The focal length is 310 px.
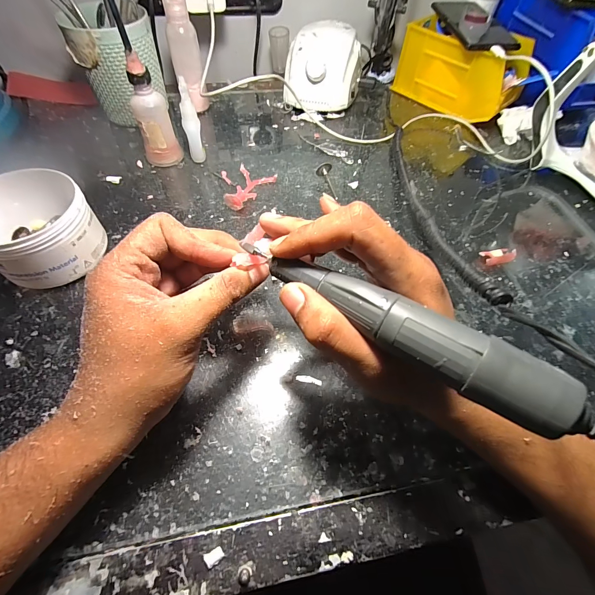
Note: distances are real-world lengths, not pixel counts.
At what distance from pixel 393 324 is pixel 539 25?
612mm

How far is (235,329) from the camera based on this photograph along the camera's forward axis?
26.6 cm

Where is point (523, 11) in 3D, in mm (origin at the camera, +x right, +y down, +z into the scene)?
(349, -443, 478)

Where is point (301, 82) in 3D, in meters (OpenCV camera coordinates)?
(0.005, -0.305, 0.439)

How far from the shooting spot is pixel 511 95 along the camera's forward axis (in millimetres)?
459

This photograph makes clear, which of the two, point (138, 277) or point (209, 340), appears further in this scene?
point (209, 340)

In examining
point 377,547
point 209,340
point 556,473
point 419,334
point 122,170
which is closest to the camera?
point 419,334

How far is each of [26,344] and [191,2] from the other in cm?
44.3

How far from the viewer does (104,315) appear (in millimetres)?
158

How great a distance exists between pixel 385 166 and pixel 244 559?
0.42 m

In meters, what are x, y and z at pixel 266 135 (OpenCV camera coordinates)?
(-0.043, -0.227, 0.433)

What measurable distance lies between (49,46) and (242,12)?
0.953 ft

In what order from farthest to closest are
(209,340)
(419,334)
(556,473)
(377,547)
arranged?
1. (209,340)
2. (377,547)
3. (556,473)
4. (419,334)

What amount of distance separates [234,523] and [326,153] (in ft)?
1.33

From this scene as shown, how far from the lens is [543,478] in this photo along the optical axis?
16.9cm

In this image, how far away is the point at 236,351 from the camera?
254mm

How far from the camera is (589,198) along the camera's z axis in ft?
1.23

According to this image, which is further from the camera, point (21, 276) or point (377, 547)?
point (21, 276)

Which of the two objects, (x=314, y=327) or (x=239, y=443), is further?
(x=239, y=443)

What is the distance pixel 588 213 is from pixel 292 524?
0.47 metres

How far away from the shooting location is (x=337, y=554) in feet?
0.62

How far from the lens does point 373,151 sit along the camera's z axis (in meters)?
0.42

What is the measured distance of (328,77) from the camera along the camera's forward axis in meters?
0.43
